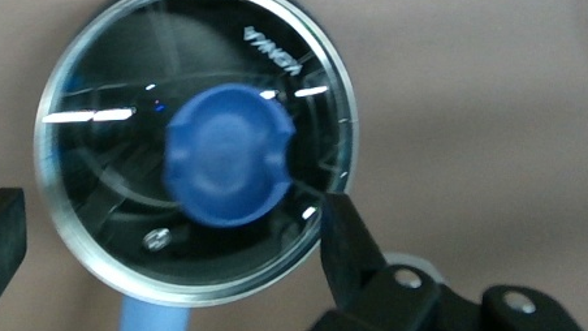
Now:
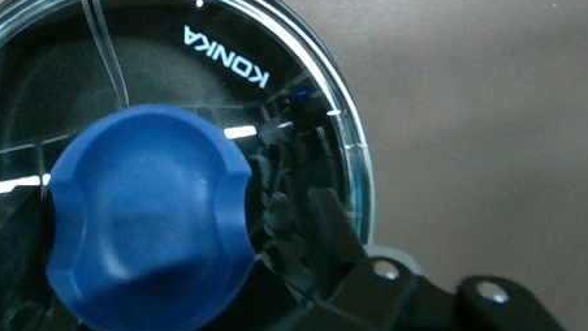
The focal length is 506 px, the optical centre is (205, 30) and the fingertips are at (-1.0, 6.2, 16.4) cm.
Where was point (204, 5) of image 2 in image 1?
[261, 13]
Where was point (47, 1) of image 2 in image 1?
out of view
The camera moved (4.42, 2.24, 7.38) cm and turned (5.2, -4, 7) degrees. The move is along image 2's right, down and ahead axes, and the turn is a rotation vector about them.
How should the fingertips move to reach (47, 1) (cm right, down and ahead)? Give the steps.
Match in image 1: out of view, so can't triangulate
Estimated depth ≈ 18.9 cm
Right of the camera = (x − centre x) × depth ÷ focal length = (47 − 205) × 18.9 ÷ 506 = -5.9 cm
Down from the camera = (y − centre y) × depth ÷ focal length = (1 − 30) × 18.9 ÷ 506 = -1.1 cm
Offset = (right, down, depth) − fingertips = (-5.9, -1.1, 18.9) − (-1.0, 6.2, 16.4) = (-4.9, -7.3, 2.5) cm
Is that point where the fingertips would close? no
